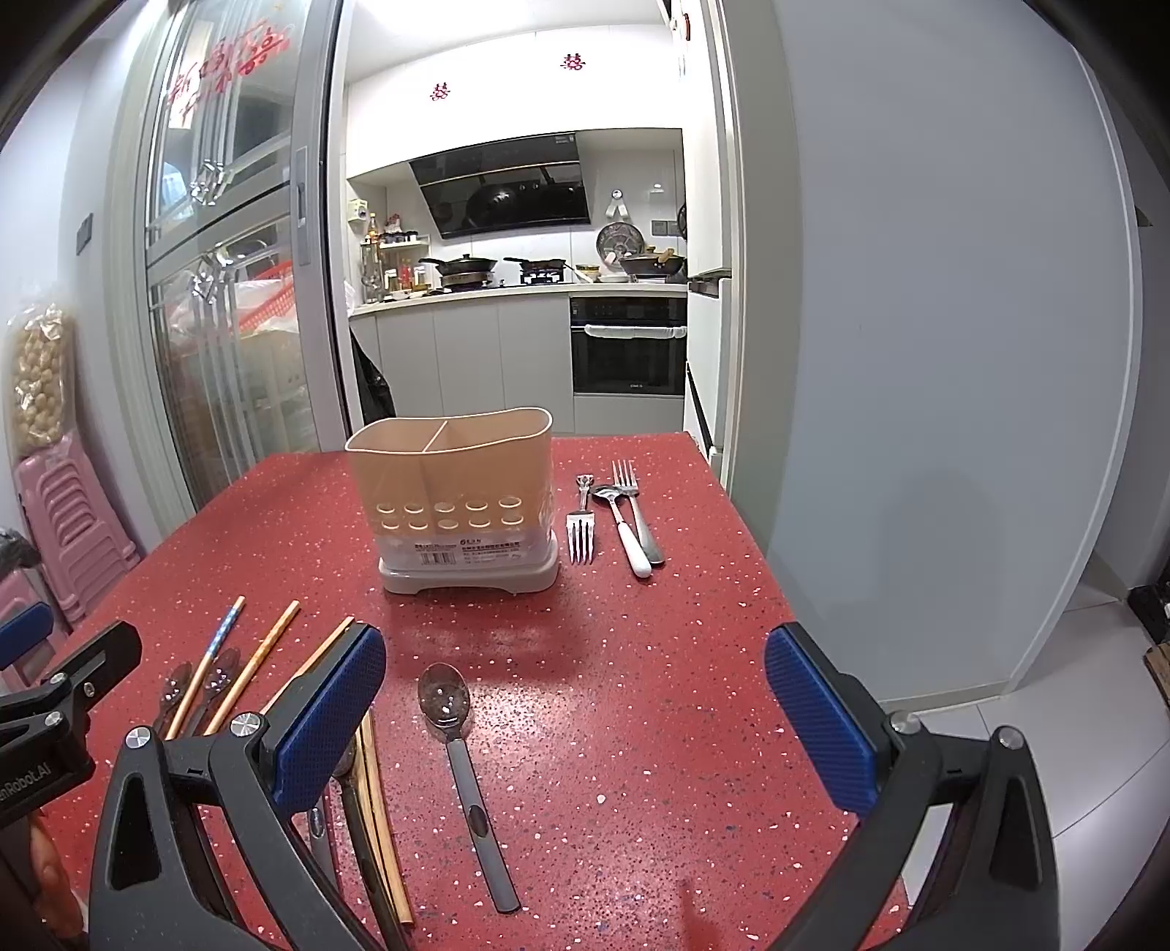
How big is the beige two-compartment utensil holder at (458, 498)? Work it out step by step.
Real span ≈ 14.0 cm
Opposite edges: (448, 416), (456, 587)
Span in the image = √((456 − 448)² + (587 − 416)²) = 171 px
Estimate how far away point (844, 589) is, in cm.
59.4
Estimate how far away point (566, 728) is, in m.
0.243
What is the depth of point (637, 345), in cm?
190.8
